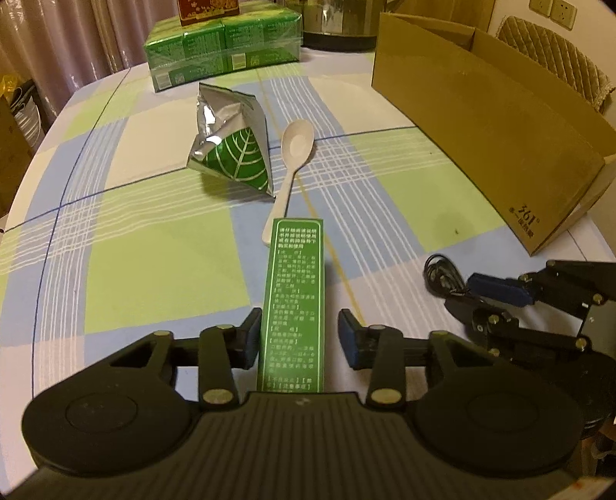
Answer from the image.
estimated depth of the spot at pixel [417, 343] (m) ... 0.10
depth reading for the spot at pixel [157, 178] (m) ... 0.28
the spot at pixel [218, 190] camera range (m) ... 0.27
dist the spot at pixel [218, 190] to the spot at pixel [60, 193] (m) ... 0.23
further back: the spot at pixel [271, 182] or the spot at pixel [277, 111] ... spot at pixel [277, 111]
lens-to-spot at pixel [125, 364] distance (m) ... 0.07
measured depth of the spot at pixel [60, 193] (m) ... 0.27
